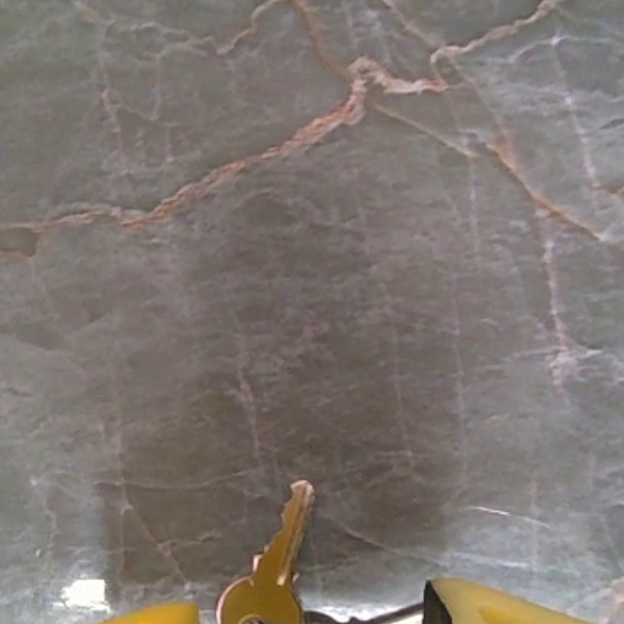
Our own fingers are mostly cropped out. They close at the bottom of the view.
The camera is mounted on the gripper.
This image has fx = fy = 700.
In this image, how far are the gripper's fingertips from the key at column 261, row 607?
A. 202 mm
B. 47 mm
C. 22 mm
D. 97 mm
C
